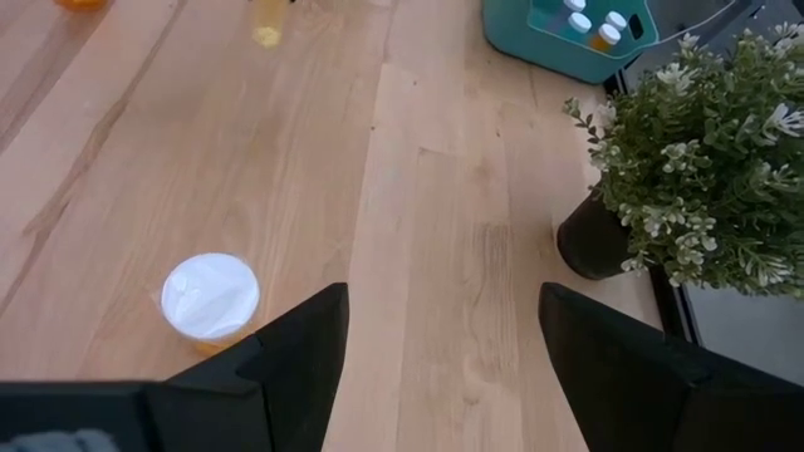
[request] Estimate the straight-line distance from the gripper tips to the white cap at column 210, row 290.
[reply] 0.142m
